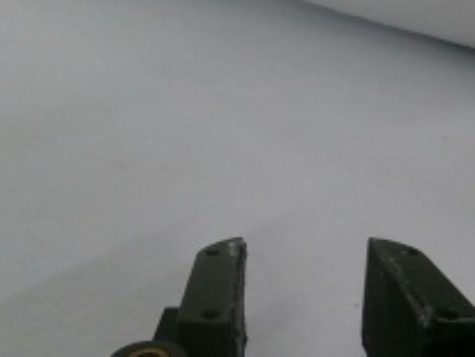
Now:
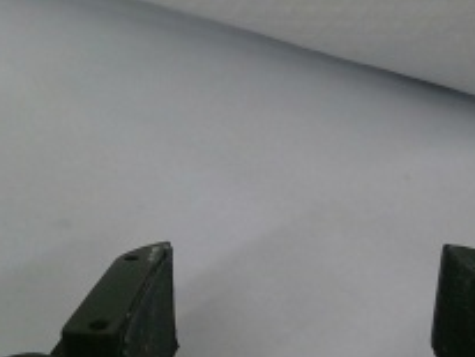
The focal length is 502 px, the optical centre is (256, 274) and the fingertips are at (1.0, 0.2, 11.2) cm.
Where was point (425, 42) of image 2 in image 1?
[467, 8]
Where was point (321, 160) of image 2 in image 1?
[363, 126]
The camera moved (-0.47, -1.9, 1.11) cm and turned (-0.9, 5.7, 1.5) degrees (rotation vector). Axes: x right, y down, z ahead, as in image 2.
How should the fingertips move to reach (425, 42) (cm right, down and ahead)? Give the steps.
Match in image 1: (467, 8)
Lens distortion: small
With the camera's turn undone = (467, 8) rotated by (0.9, -5.7, -1.5) degrees = (405, 3)
Parallax in y = 3 - 42 = -39 px
Pixels from centre = 3 - 274 = -271 px
Depth = (focal length * move down - pixels from centre * move ahead) / parallax = (502 * (-1.9) - (-271) * 1.11) / (-39) = (-953.8 - (-300.81)) / (-39) = -652.99 / (-39) = 16.7 cm
Right of the camera = (x - centre x) * depth / focal length = (425 - 256) * 16.7 / 502 = 5.6 cm
Down from the camera = (y - centre y) * depth / focal length = (42 - 274) * 16.7 / 502 = -7.7 cm
From the fingertips = (right, down, depth) - fingertips = (5.6, -7.7, 16.7) - (1.0, 0.2, 11.2) = (4.6, -7.9, 5.5) cm
Between the fingers? no
